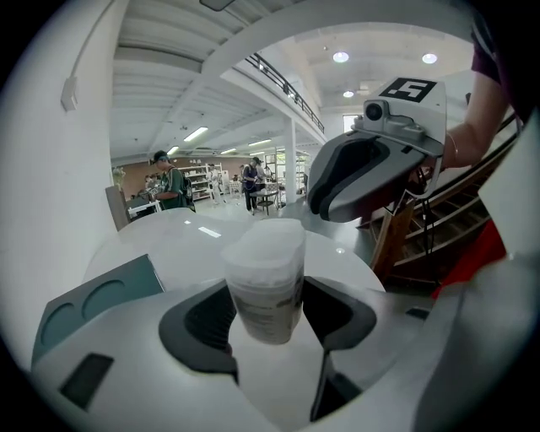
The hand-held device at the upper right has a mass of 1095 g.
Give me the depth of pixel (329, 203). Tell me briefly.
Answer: Pixel (329, 203) sits 7.7 cm from the camera.
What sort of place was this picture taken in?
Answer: It was taken in a bright indoor space with white walls, shelves and people in the background.
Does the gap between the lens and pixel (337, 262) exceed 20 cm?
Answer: Yes.
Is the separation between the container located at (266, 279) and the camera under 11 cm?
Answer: Yes.
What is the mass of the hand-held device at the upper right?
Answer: Its mass is 1095 g.
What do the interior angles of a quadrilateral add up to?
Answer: They add up to 360 degrees.
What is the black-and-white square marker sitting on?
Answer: It is on top of the grey and white hand-held device at the upper right.
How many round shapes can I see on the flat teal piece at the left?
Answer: There are two round shapes on it.
